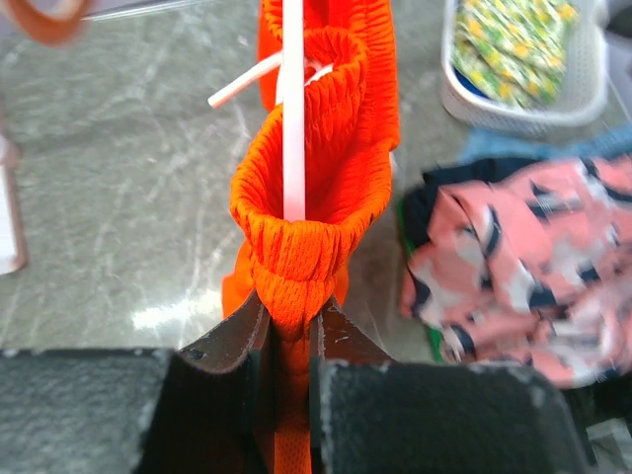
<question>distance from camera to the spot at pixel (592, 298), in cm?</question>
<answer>about 44.9 cm</answer>
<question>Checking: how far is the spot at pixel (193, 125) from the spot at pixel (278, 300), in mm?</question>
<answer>about 563 mm</answer>
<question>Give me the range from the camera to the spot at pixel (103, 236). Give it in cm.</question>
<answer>about 55.1 cm</answer>
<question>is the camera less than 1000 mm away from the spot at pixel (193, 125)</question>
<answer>yes</answer>
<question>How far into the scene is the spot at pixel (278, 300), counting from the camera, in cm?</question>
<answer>about 10.5 cm</answer>
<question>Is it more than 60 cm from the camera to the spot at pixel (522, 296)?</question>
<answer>no</answer>
